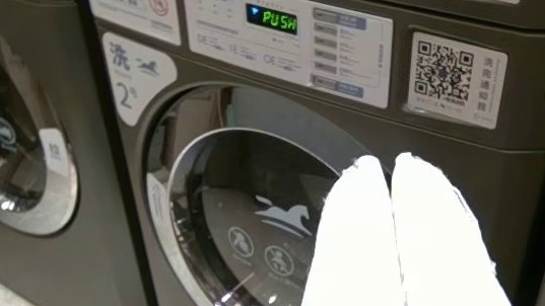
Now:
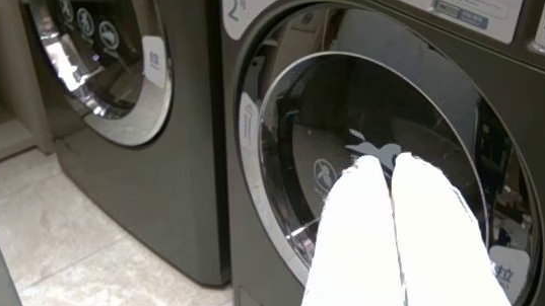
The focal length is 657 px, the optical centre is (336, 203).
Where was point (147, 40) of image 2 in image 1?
[44, 132]
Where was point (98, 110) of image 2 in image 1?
[7, 205]
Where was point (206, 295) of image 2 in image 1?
out of view
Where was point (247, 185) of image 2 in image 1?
[167, 260]
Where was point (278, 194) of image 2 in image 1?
[200, 263]
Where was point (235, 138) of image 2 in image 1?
[148, 217]
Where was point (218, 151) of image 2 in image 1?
[134, 228]
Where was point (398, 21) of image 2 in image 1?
[282, 97]
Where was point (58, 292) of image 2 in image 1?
out of view
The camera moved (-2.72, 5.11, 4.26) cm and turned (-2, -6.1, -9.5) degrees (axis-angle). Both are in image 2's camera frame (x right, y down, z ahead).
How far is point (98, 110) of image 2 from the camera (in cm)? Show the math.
Same point in image 1: (7, 205)
Lens distortion: small
Without the rotation = (7, 205) rotated by (2, 6.1, 9.5) degrees = (95, 136)
Disparity in y = 136 − 110 = 26 px
Pixels from centre = 136 − 203 = -67 px
Depth = (focal length × move down − pixels from centre × move ahead) / disparity = (657 × 5.11 − (-67) × 4.26) / 26 = (3357.27 − (-285.42)) / 26 = 3642.69 / 26 = 140.1 cm
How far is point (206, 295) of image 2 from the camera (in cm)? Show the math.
Same point in image 1: out of view, so can't triangulate
Depth by eye ≈ 153.6 cm
